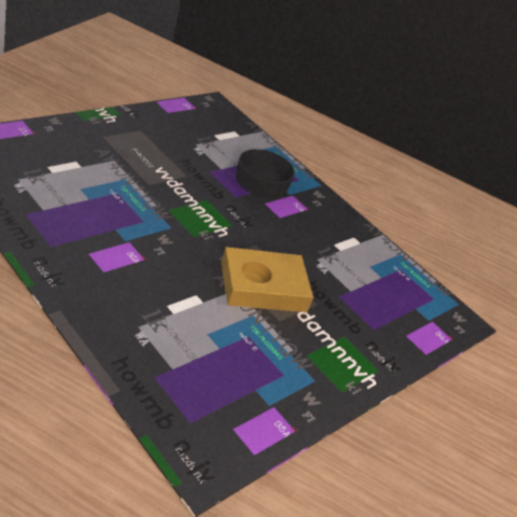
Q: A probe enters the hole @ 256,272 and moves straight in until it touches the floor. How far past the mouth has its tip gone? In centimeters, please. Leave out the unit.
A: 0.9
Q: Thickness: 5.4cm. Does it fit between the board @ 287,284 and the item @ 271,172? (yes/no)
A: Yes.
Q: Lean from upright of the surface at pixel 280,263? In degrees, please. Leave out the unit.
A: 90
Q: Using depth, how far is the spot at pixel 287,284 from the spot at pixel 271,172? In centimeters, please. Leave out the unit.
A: 17.0
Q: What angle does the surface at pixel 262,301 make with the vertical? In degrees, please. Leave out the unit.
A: 0
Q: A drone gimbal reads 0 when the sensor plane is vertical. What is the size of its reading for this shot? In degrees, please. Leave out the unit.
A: 38
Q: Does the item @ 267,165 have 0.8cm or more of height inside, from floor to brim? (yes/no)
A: Yes.
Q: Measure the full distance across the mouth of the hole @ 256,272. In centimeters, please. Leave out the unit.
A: 2.3
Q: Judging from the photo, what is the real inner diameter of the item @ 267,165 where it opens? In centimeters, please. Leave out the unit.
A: 5.0
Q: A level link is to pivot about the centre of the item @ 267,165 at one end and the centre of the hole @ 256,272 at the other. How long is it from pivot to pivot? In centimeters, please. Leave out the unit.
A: 14.7
